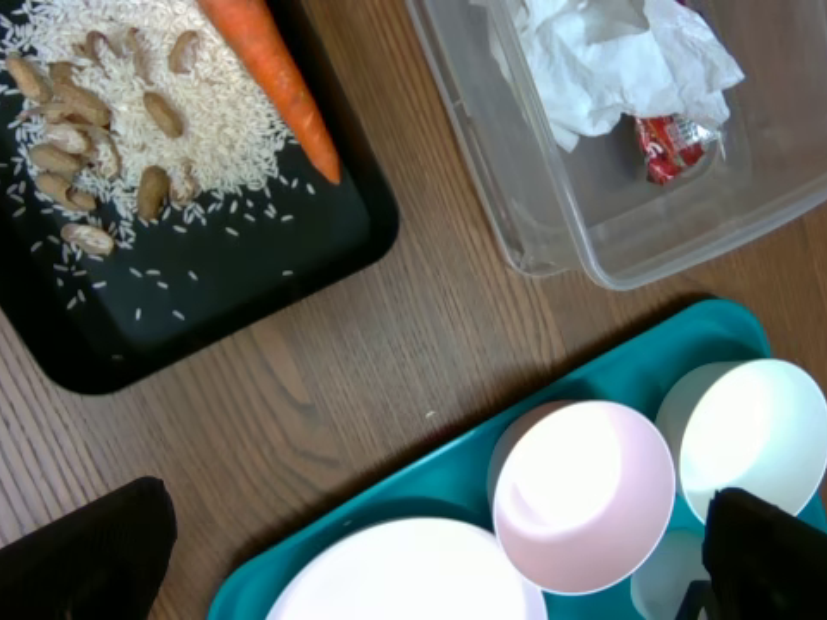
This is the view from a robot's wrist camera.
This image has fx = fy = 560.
Query: If the orange carrot is nudged a bit to the right in the camera view, does the horizontal gap between it and the shiny red snack wrapper shrink?
[A] no
[B] yes
Result: B
Query: Picture this frame reflected across its horizontal center line. On which side of the orange carrot, right or left, does the shiny red snack wrapper land?
[A] left
[B] right
Result: B
Query: Starting from the middle of the photo, should the arm slide right or left to avoid the shallow black rectangular tray seen at 97,347?
[A] left
[B] right
Result: B
